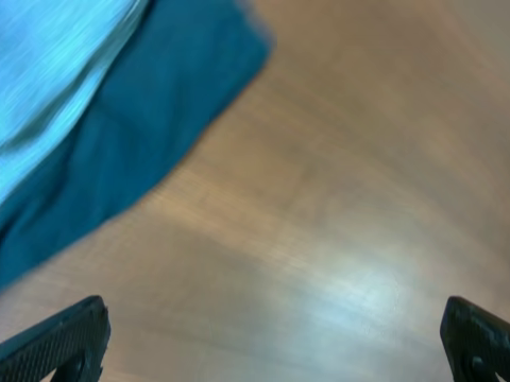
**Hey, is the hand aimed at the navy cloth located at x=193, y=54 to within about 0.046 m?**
No

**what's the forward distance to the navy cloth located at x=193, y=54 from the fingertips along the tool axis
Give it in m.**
0.206 m

